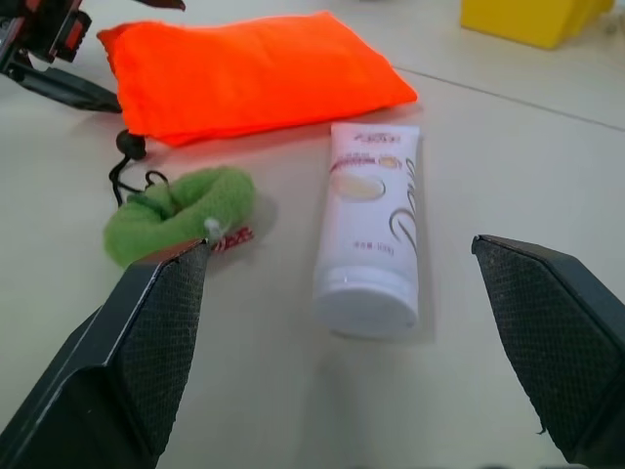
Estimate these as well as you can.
Can I get the width of the white tube at 365,271?
A. 4 centimeters B. 3 centimeters C. 7 centimeters

A. 4 centimeters

Could you estimate how far the white tube at 365,271 is from the camera?
A. 7 centimeters B. 15 centimeters C. 4 centimeters D. 32 centimeters

B. 15 centimeters

